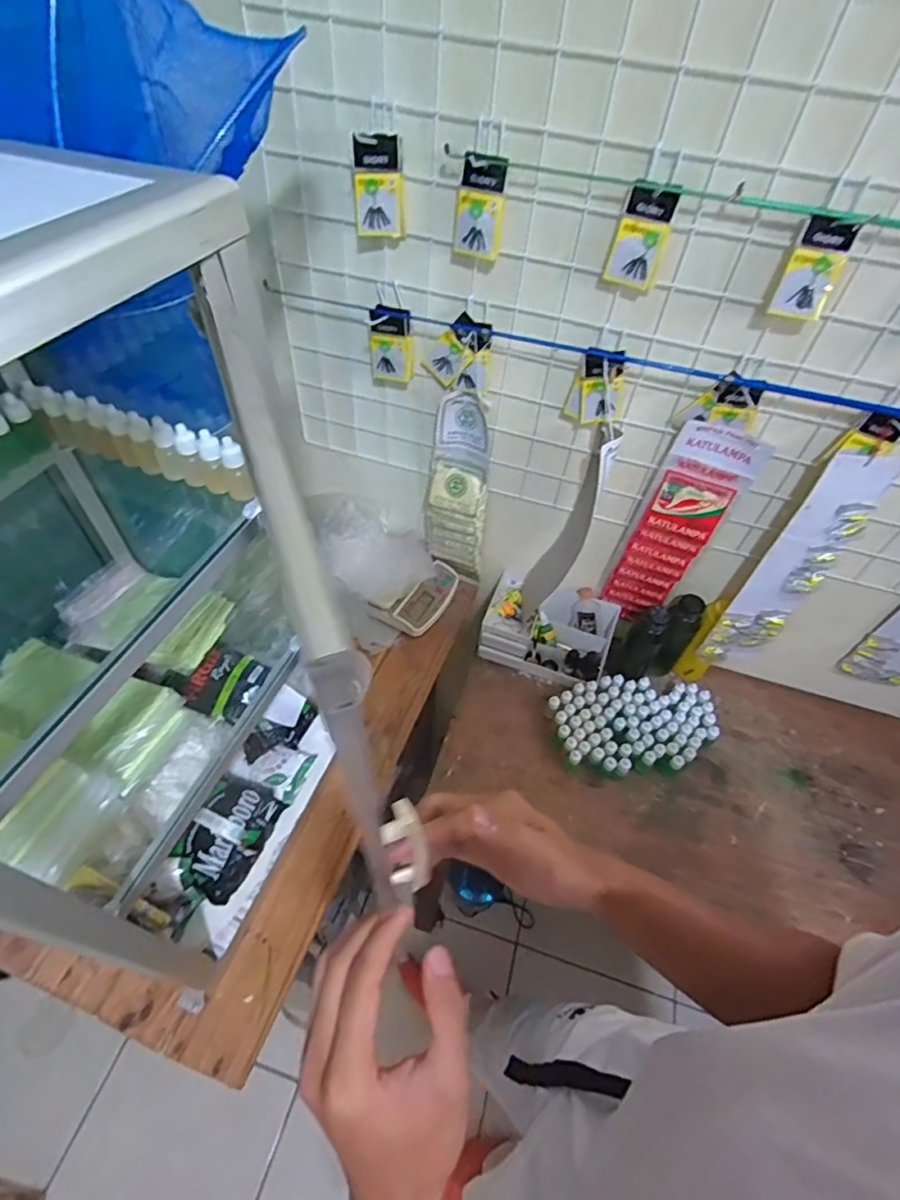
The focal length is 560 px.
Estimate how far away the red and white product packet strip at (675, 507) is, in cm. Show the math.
Edge pixels: (735, 429), (612, 602)
Physical span ≈ 32.7 cm
Apparent span = sqrt((735 - 612)^2 + (602 - 429)^2) = 212 px
Depth = focal length * physical span / apparent span = 560 * 32.7 / 212 = 86.4 cm
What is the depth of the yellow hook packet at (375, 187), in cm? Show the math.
Edge pixels: (377, 133), (379, 240)
Physical span ≈ 12.2 cm
Apparent span = sqrt((379 - 377)^2 + (240 - 133)^2) = 107 px
Depth = focal length * physical span / apparent span = 560 * 12.2 / 107 = 63.9 cm
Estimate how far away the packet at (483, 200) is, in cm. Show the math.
Edge pixels: (485, 154), (473, 258)
Physical span ≈ 11.7 cm
Apparent span = sqrt((485 - 473)^2 + (258 - 154)^2) = 105 px
Depth = focal length * physical span / apparent span = 560 * 11.7 / 105 = 62.4 cm
